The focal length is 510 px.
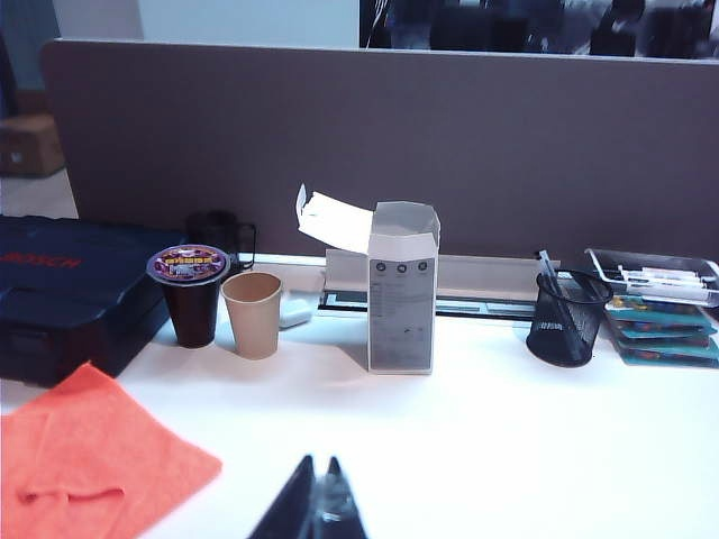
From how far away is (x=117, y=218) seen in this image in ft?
2.782

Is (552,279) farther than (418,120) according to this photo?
No

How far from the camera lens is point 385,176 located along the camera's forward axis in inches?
30.69

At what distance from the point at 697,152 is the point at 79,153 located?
919mm

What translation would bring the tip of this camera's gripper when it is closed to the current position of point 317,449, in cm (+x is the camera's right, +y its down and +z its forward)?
(-4.4, 14.5, 42.7)

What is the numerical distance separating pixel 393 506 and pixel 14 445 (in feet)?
1.236

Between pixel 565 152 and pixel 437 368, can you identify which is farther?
pixel 565 152

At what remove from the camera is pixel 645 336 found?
67.4 centimetres

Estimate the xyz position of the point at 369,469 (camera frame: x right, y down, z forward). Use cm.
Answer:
(0.0, 19.6, 50.2)

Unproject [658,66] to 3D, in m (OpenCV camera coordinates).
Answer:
(0.384, -0.271, 0.678)

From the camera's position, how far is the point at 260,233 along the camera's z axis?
843mm

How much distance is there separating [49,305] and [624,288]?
72.2cm

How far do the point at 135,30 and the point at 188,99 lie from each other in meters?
1.626

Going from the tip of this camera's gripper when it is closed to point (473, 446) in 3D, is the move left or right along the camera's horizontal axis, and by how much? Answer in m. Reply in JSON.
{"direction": "right", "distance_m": 0.118}

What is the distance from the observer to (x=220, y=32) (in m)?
2.068

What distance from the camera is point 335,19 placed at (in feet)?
6.792

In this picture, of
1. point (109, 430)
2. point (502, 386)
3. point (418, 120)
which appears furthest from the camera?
point (418, 120)

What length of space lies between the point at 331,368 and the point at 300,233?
0.281m

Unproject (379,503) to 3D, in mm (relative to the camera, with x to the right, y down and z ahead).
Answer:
(9, 214, 469)

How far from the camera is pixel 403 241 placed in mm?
541

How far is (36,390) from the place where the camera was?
0.587m

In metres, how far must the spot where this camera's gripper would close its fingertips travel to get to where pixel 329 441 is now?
0.460

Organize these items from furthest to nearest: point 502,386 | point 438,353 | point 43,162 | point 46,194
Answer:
1. point 43,162
2. point 46,194
3. point 438,353
4. point 502,386

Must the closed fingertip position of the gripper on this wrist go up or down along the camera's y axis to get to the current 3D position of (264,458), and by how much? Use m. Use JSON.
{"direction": "down", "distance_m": 0.150}

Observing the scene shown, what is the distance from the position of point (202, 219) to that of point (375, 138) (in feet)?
1.016

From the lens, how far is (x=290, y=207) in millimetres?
816

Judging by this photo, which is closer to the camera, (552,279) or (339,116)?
(552,279)
